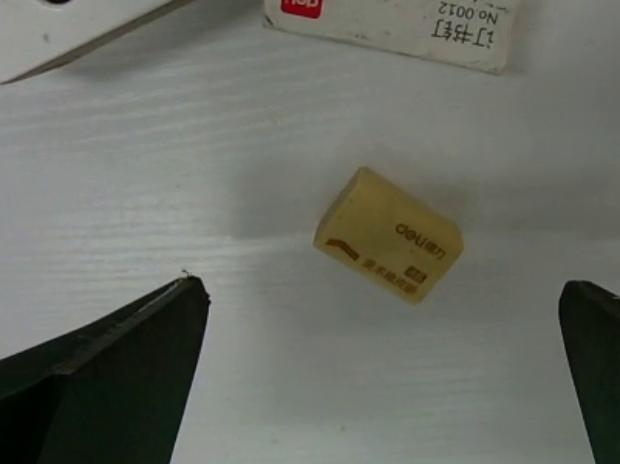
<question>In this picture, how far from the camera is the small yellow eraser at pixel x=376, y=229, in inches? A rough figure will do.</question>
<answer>6 inches or so.</answer>
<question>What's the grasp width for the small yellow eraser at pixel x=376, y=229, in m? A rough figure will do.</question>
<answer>Maybe 0.02 metres.</answer>
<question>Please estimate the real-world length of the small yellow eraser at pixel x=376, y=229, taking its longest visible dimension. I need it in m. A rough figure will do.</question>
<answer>Around 0.03 metres long.</answer>
